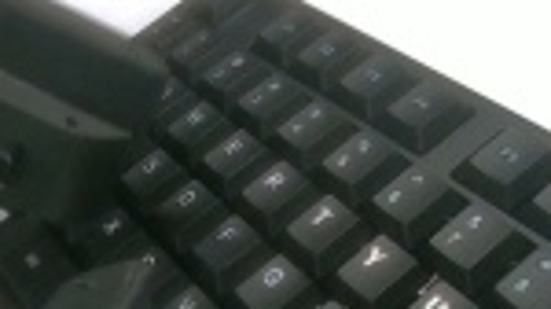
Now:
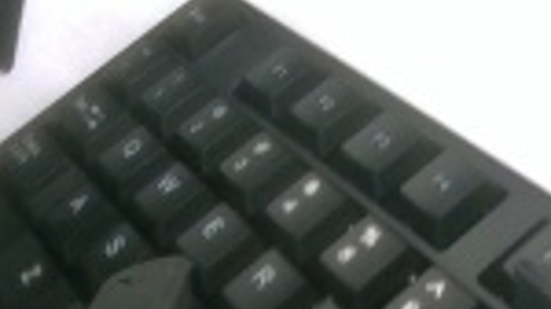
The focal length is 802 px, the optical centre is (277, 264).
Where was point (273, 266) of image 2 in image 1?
[284, 172]
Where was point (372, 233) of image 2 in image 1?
[365, 143]
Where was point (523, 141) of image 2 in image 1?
[493, 84]
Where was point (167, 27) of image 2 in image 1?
[191, 1]
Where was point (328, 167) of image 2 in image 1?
[329, 100]
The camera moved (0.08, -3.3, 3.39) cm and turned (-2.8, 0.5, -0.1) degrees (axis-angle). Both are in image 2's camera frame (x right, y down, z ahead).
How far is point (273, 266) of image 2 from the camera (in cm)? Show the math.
In image 1: (284, 172)
Lens distortion: small
Corrected for the turn = (284, 172) rotated by (2.8, -0.5, 0.1) degrees = (277, 132)
Disparity in y = 132 − 266 = -134 px
Pixels from centre = 132 − 264 = -132 px
Depth = (focal length × move down − pixels from centre × move ahead) ÷ disparity = (802 × (-3.3) − (-132) × 3.39) ÷ (-134) = (-2646.6 − (-447.48)) ÷ (-134) = -2199.12 ÷ (-134) = 16.4 cm
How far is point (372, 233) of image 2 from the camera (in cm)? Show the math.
In image 1: (365, 143)
Lens distortion: small
Corrected for the turn = (365, 143) rotated by (2.8, -0.5, 0.1) degrees = (359, 103)
Disparity in y = 103 − 233 = -130 px
Pixels from centre = 103 − 264 = -161 px
Depth = (focal length × move down − pixels from centre × move ahead) ÷ disparity = (802 × (-3.3) − (-161) × 3.39) ÷ (-130) = (-2646.6 − (-545.79)) ÷ (-130) = -2100.81 ÷ (-130) = 16.2 cm
